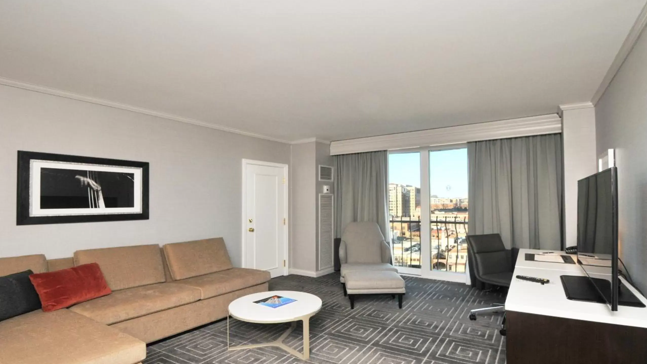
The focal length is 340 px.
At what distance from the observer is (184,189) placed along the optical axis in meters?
4.48

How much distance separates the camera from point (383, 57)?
267cm

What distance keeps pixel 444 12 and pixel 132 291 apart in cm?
362

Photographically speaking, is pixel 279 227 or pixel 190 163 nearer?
pixel 190 163

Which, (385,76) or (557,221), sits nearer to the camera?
(385,76)

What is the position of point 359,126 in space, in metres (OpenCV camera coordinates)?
(0.54, -0.83, 5.13)

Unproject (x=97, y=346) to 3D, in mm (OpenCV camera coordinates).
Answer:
(-1420, 1038, 2111)

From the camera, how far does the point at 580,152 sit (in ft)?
12.7

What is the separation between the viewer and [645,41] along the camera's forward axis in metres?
2.13

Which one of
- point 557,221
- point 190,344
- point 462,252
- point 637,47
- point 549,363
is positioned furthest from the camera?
point 462,252

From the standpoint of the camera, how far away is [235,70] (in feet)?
9.55

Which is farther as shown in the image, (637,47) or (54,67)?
(54,67)

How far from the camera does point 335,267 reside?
6181mm

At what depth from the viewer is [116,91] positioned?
3435 mm

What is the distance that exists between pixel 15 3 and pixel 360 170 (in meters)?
4.97

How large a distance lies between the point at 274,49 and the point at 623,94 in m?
2.73

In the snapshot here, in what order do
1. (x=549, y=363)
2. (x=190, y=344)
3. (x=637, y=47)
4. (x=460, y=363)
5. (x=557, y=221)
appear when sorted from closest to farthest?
(x=549, y=363) < (x=637, y=47) < (x=460, y=363) < (x=190, y=344) < (x=557, y=221)

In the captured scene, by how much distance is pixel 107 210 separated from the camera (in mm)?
3724

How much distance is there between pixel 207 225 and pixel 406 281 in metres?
3.25

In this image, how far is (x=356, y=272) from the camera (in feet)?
14.0

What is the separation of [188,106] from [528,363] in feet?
13.0

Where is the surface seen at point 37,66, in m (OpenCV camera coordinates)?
(-2.34, -0.94, 2.83)

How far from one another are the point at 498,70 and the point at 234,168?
12.2 feet
